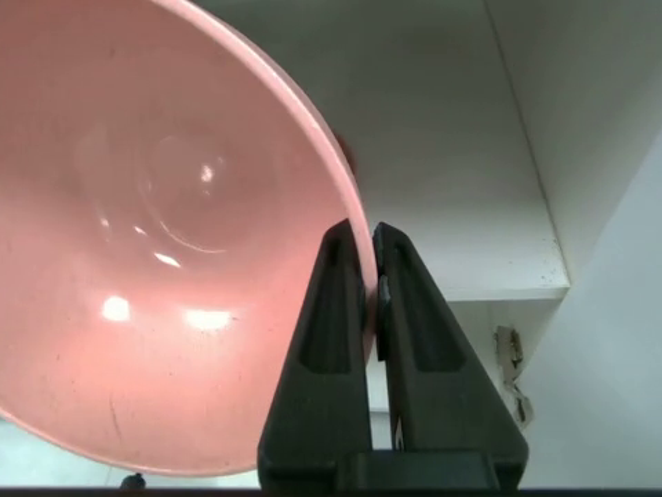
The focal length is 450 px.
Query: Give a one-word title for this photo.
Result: Grasp
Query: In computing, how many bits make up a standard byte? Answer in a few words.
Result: Eight bits
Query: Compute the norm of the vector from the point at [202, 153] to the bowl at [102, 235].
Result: ~0.052 metres
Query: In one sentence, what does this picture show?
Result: A black two-fingered gripper holds the rim of a shiny pink bowl in front of a white shelf or cabinet.
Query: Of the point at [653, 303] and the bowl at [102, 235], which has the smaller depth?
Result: The bowl at [102, 235]
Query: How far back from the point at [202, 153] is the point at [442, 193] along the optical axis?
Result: ~0.230 metres
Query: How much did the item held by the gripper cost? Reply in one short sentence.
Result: I can't tell its price from the photo.
